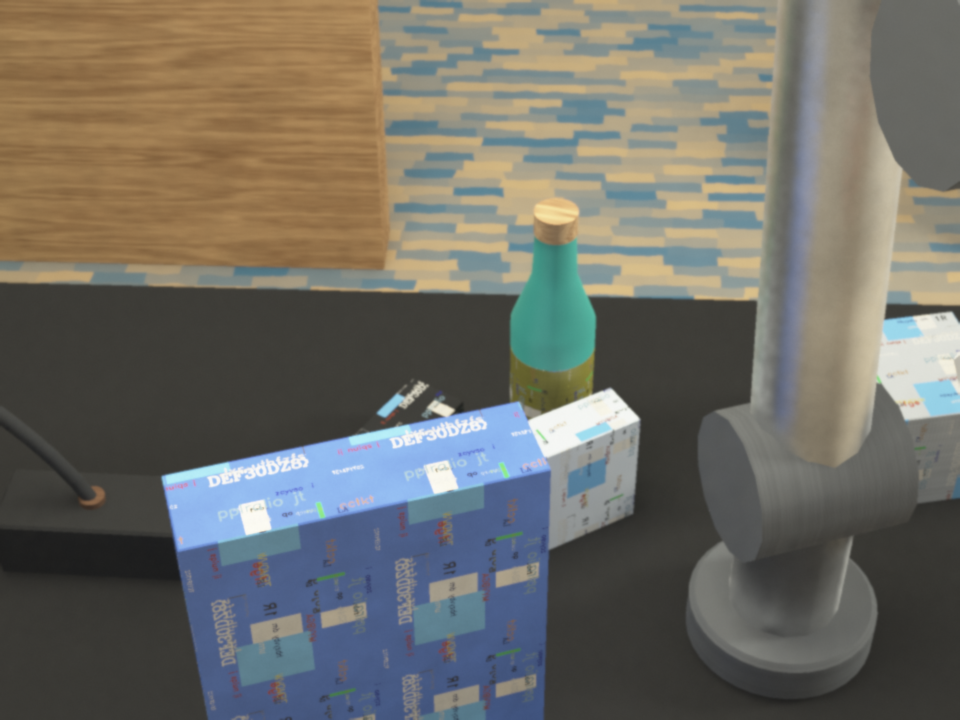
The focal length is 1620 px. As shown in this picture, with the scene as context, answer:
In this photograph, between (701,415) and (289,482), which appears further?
(701,415)

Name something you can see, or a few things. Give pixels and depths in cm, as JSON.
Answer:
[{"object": "bottle", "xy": [552, 319], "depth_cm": 111.6}]

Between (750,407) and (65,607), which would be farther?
(65,607)

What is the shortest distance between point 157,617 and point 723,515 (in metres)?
0.398

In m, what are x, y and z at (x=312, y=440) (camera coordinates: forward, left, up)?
(1.253, 0.129, -0.062)

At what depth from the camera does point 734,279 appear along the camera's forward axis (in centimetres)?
245.3

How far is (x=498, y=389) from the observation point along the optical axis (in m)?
1.295

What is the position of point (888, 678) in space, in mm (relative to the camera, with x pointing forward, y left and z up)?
(1076, -271, -211)

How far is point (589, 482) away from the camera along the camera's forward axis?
1.142 m

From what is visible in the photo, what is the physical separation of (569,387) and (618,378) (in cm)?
16.1

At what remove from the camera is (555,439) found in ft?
3.653

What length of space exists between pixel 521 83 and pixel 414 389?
5.663ft

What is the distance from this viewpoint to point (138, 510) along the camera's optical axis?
1130 mm

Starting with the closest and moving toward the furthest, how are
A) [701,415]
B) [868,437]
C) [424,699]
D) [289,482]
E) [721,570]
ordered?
[289,482] < [424,699] < [868,437] < [721,570] < [701,415]

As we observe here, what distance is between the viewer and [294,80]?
7.415 feet

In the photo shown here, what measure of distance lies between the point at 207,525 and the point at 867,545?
56.7 centimetres

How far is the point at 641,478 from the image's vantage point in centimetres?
121.9

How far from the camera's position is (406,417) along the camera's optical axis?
1216mm
